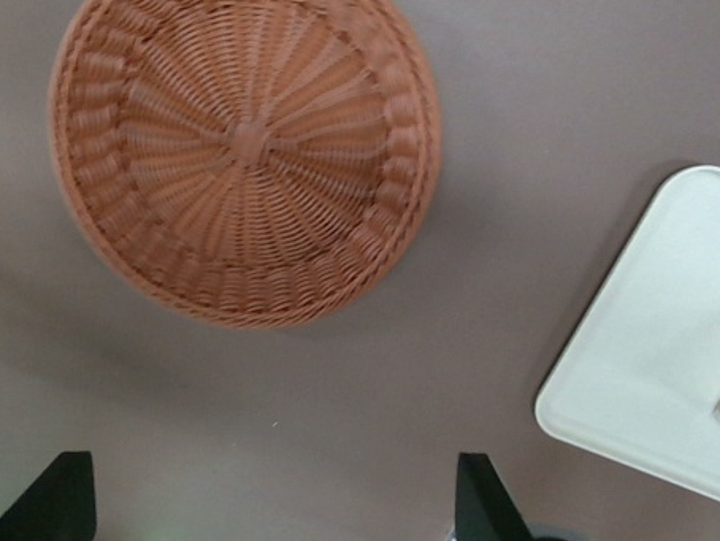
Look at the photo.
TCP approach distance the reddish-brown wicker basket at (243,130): 35.1 centimeters
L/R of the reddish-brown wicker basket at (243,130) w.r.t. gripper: left
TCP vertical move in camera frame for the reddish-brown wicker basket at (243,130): up
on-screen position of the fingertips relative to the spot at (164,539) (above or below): above
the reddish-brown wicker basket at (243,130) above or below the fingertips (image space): above
